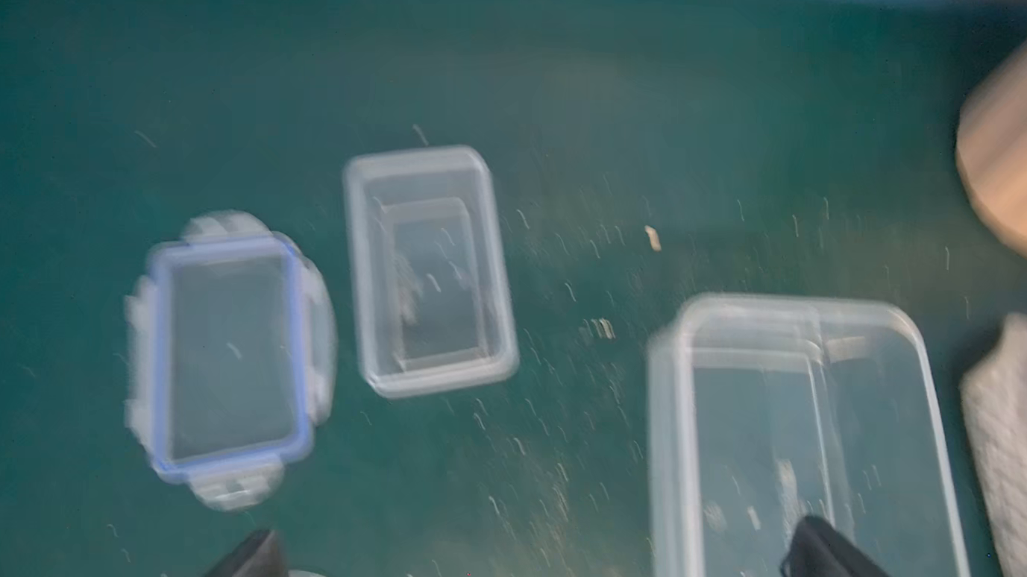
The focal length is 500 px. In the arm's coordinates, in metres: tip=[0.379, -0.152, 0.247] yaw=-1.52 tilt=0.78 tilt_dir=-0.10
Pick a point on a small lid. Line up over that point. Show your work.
Small lid: pixel (231, 314)
Going straight down, the gripper lands at: (479, 451)
Error right in the image ≈ -0.160 m
Error up in the image ≈ 0.079 m
Image right, in the arm's axes = (cos(yaw), sin(yaw)) = (cos(-1.52), sin(-1.52)) = (0.051, -0.999)
Image up, in the arm's axes = (-sin(yaw), cos(yaw)) = (0.999, 0.051)
Move = error right × image right + error up × image up = -0.160 × (0.051, -0.999) + 0.079 × (0.999, 0.051) = (0.071, 0.164) m
Goal = tip + move = (0.379, -0.152) + (0.071, 0.164) = (0.450, 0.012) m
Distance to move = √(0.071² + 0.164²) = 0.179 m
Lined up to begin with (within 0.02 m)? 0.179 ≥ 0.02, so no
